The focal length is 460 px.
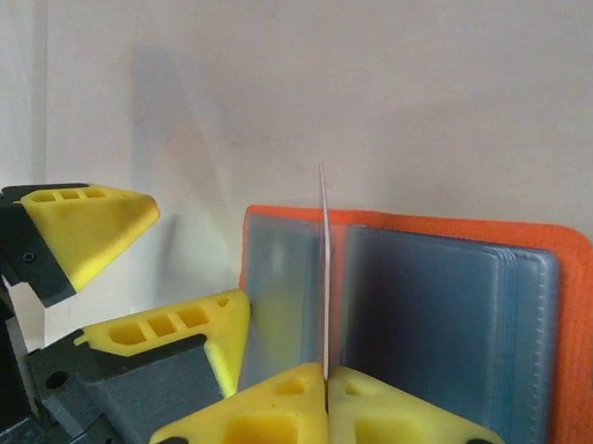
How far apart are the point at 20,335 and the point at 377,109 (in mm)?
165

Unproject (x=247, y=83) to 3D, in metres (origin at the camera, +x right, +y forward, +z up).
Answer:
(-0.021, 0.203, 0.061)

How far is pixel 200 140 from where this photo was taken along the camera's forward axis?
24.2cm

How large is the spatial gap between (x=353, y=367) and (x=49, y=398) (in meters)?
0.085

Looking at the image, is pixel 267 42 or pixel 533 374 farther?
pixel 267 42

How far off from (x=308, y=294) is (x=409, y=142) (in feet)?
0.187

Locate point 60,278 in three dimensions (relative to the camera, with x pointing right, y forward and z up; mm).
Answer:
(-121, 239, -29)

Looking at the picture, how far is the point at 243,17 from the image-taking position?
20.7 centimetres

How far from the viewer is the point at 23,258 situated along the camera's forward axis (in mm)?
225

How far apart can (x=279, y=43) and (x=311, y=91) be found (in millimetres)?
32

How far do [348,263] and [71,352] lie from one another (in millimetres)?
88

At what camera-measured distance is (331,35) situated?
0.158 m

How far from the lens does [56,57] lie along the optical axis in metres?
0.571

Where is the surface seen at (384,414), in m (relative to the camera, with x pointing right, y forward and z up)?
(0.014, 0.071, -0.031)

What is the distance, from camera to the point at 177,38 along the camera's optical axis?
0.881 feet

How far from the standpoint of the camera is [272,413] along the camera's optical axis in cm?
7.2

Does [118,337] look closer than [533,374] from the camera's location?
No

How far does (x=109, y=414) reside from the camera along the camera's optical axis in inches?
5.47

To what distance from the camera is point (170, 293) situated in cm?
27.3

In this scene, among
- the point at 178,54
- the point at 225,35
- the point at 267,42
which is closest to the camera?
the point at 267,42

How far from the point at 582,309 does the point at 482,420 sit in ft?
0.103

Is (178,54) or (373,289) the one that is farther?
(178,54)

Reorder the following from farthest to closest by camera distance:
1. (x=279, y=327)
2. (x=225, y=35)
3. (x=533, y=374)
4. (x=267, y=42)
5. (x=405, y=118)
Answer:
(x=225, y=35)
(x=267, y=42)
(x=279, y=327)
(x=405, y=118)
(x=533, y=374)
